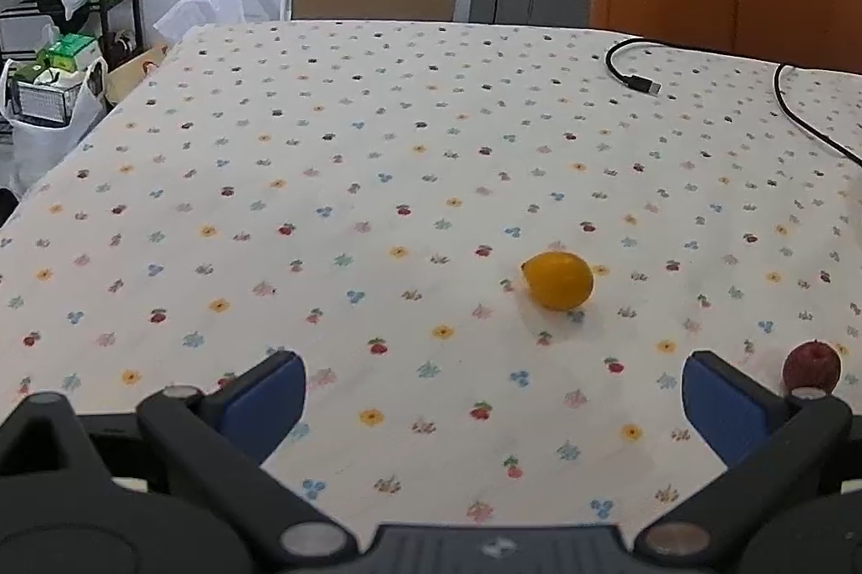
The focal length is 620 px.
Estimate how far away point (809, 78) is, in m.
0.53
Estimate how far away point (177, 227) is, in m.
0.25
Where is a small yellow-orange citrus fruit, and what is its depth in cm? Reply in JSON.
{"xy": [559, 280], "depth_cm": 23.4}
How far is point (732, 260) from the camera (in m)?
0.28
